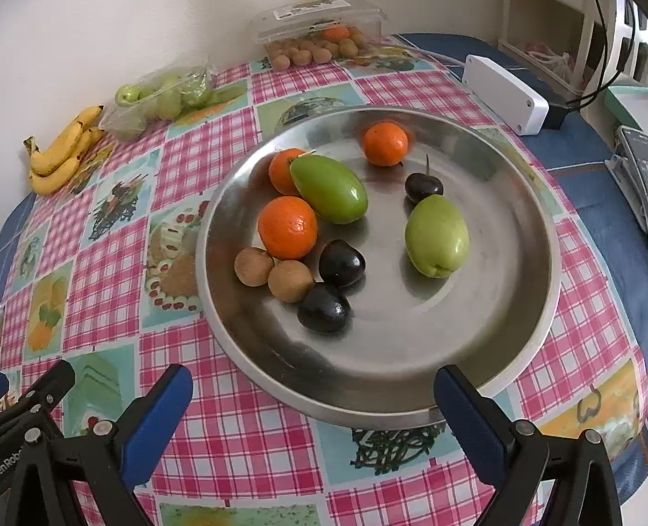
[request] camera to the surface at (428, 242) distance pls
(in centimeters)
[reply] 15.1
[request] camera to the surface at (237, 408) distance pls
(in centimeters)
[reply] 15.1
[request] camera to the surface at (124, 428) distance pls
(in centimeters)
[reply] 5.7
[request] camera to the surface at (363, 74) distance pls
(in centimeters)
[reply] 30.2
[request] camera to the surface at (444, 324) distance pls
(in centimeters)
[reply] 15.8
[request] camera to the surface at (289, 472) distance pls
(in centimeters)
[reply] 12.8
